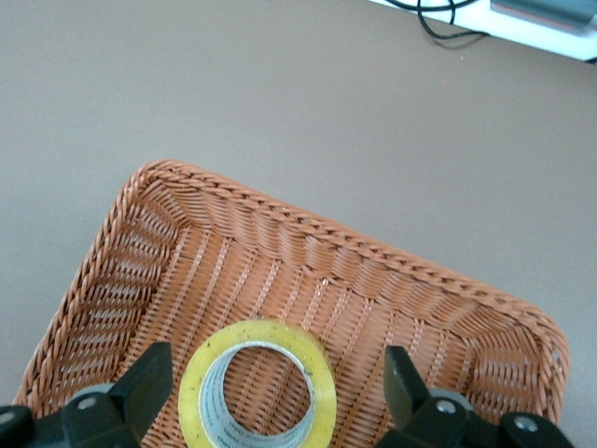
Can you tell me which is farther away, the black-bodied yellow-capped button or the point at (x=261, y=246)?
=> I can't tell, because I don't see any black-bodied yellow-capped button.
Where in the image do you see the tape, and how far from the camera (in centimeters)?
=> (x=257, y=331), 26 centimetres
